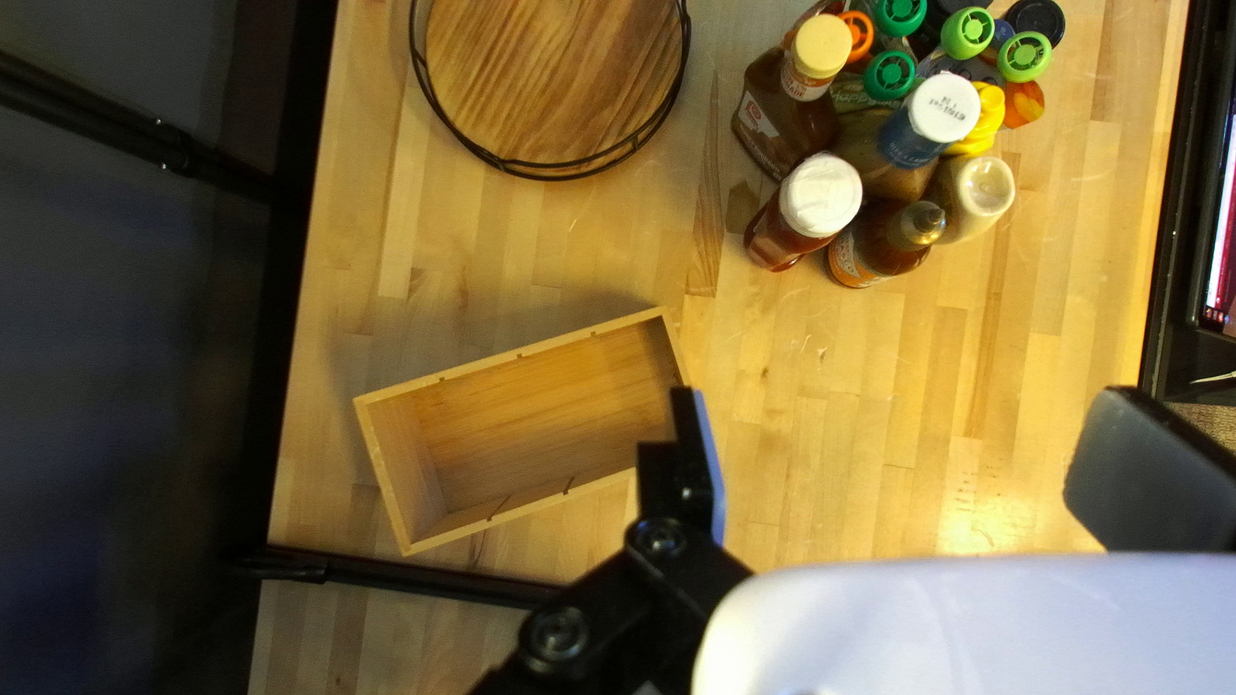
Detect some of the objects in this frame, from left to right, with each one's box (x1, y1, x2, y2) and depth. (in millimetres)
wooden box: [354, 308, 685, 555], 615 mm
round wooden tray: [411, 0, 689, 180], 598 mm
sauce bottle: [731, 14, 852, 181], 501 mm
sauce bottle: [744, 153, 863, 272], 466 mm
brown bottle: [828, 200, 945, 288], 482 mm
sauce bottle: [830, 51, 915, 116], 457 mm
sauce bottle: [832, 73, 981, 203], 443 mm
bottle with green cap: [863, 51, 915, 101], 457 mm
bottle with white cap: [877, 73, 982, 170], 403 mm
sauce bottle: [926, 156, 1015, 244], 477 mm
yellow mustard bottle: [943, 81, 1005, 156], 482 mm
bottle with green cap: [997, 32, 1052, 83], 465 mm

